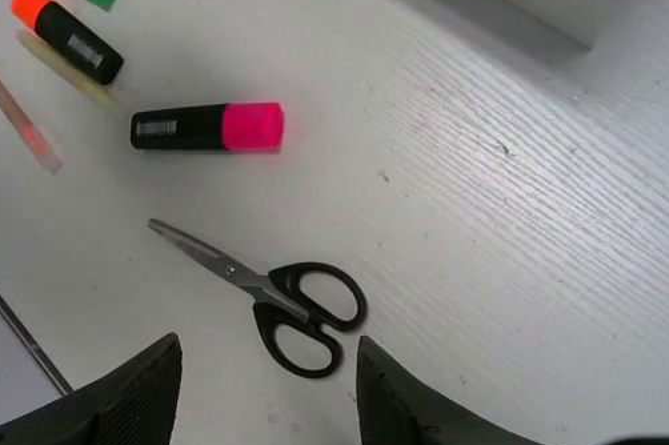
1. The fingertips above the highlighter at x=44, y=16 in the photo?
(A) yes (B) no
B
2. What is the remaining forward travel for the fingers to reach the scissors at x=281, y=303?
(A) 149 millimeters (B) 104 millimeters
B
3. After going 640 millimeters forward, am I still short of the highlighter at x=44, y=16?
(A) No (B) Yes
A
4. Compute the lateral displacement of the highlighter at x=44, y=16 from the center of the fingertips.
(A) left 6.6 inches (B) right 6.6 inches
A
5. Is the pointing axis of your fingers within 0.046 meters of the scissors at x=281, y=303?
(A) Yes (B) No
B
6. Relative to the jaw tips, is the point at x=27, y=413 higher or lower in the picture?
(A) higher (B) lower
B
